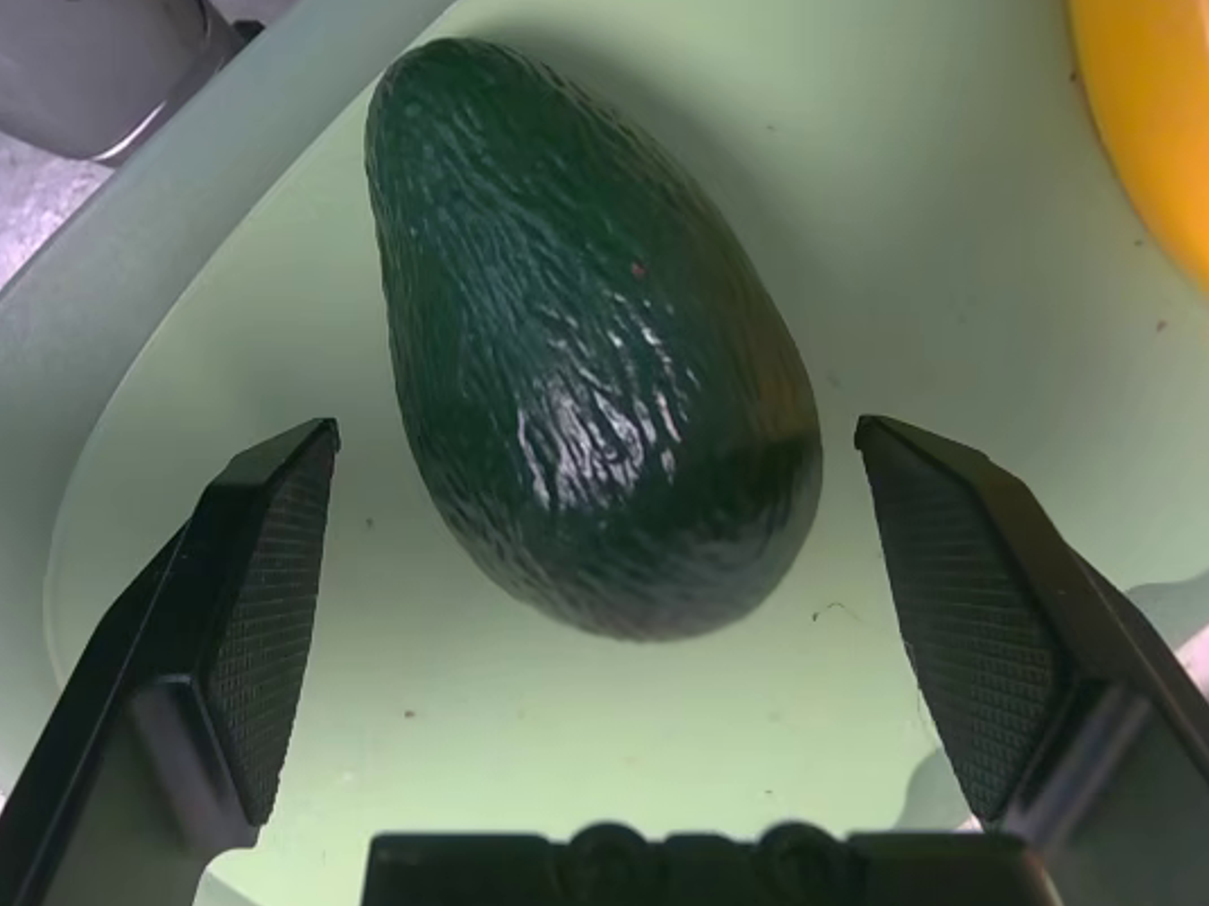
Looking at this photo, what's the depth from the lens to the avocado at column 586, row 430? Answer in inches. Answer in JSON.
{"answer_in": 4.6}

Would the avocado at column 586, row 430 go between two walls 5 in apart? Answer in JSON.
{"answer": true}

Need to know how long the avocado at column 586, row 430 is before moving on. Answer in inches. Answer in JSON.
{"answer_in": 3.9}

